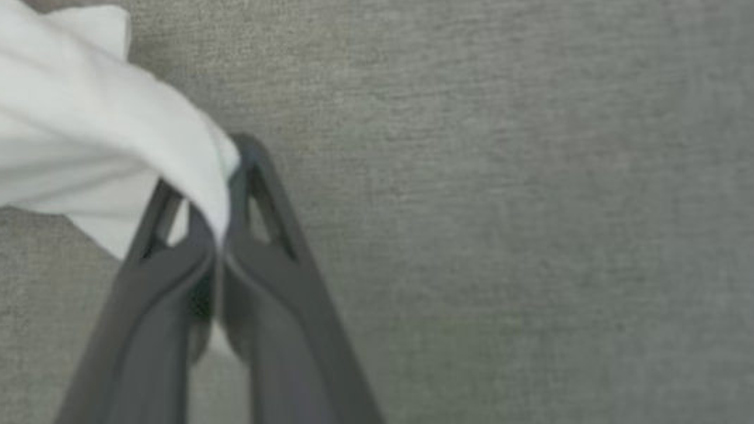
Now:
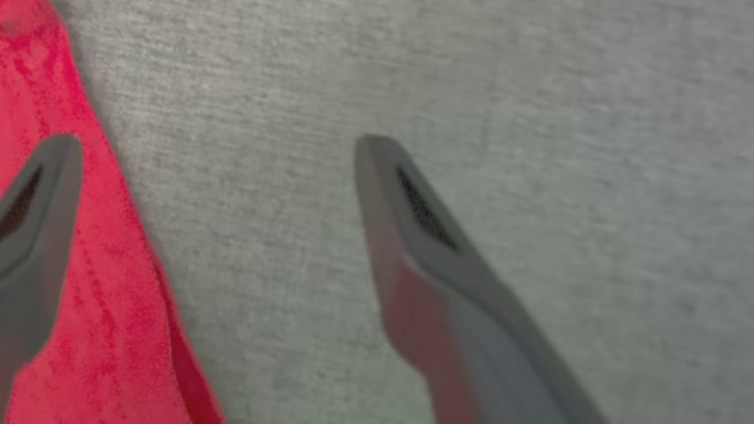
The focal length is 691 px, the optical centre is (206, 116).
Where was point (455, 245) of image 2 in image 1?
on the gripper
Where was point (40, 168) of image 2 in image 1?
moved
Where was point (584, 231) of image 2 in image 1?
out of view
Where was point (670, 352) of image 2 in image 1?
out of view
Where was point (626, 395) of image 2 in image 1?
out of view
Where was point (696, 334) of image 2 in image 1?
out of view
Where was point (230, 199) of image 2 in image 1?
out of view
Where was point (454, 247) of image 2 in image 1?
on the gripper
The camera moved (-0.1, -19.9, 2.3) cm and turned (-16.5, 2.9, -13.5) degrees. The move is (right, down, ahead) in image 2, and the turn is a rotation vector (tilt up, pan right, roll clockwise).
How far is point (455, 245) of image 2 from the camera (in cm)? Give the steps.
Same point in image 1: it moves with the camera, so can't triangulate
Estimated depth: about 8.5 cm
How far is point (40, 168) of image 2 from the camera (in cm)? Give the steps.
Same point in image 1: it moved, so can't triangulate
Estimated depth: about 9.5 cm
